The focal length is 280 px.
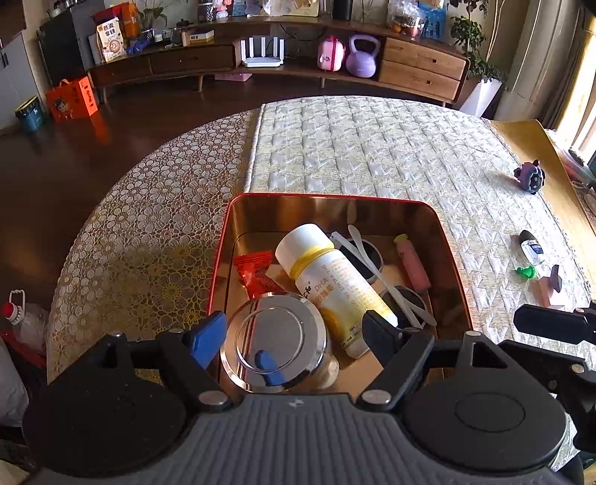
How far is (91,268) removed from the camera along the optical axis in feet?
0.83

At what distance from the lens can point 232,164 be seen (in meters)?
0.35

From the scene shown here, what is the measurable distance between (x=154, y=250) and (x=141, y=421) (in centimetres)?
25.4

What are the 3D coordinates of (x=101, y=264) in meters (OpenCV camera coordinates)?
(-0.215, 0.017, 0.256)

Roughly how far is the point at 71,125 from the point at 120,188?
1969 mm

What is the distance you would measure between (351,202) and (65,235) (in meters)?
1.20

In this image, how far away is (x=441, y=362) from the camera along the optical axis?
0.08 m

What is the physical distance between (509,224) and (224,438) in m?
0.42

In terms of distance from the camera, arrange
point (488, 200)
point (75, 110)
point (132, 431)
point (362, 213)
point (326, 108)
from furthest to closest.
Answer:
point (75, 110) > point (326, 108) > point (488, 200) > point (362, 213) > point (132, 431)

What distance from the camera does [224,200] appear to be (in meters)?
0.32

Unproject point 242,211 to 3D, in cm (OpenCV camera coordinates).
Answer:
(-4.5, -3.3, 23.8)

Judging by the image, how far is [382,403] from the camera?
5.7 centimetres

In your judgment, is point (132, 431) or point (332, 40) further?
point (332, 40)

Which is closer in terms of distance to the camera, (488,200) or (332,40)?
(488,200)

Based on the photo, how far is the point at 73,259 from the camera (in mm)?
257

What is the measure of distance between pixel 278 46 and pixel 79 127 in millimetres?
1448

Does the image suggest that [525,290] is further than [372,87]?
No

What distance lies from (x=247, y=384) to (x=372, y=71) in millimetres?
1668

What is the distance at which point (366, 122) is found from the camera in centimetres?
42.3

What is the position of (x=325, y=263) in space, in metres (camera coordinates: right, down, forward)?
(0.022, 0.010, 0.203)

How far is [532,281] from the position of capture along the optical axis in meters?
0.26

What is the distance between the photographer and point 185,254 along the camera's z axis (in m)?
0.27

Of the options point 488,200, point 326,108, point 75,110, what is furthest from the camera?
point 75,110
